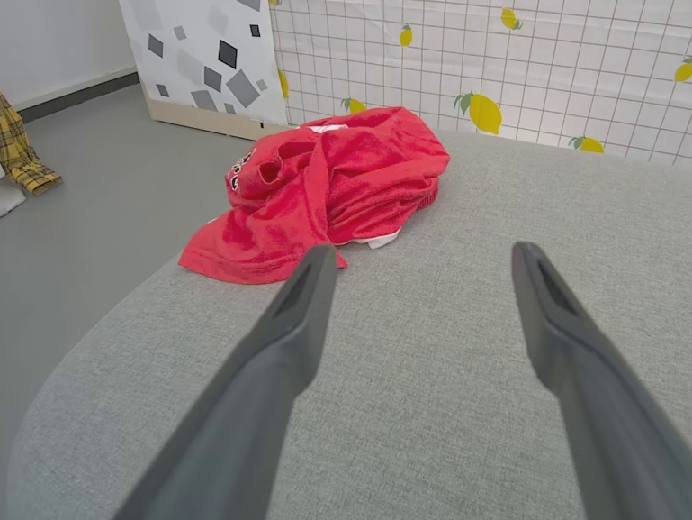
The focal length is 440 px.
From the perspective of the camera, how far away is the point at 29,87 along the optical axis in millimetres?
1583

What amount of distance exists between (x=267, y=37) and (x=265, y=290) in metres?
0.998

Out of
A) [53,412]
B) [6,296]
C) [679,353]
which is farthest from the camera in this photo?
[6,296]

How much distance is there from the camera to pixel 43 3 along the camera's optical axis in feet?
4.899

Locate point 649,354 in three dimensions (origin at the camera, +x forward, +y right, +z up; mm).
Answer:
(249, 185, -59)

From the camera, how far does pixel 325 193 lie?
0.335 m

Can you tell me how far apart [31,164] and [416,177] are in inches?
47.82

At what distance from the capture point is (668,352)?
0.811 ft

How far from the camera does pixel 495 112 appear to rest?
3.165ft

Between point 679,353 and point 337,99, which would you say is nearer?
point 679,353

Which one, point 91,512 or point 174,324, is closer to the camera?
point 91,512

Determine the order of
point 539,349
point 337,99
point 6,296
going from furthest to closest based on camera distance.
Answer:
point 337,99 > point 6,296 > point 539,349

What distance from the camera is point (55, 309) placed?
2.913 feet

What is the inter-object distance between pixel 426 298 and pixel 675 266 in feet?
0.627

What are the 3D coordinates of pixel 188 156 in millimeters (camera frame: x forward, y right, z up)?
(1345, -461, 309)

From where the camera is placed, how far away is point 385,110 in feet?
1.353

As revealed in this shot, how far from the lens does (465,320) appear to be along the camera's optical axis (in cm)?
28.8

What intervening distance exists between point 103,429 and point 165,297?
10.2cm

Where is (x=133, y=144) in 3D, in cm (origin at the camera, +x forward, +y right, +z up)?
(142.9, -65.6, 36.2)

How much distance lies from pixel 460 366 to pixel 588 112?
33.14 inches

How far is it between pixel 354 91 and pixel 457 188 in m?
0.794

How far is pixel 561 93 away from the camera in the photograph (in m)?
0.868

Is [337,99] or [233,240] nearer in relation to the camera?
[233,240]
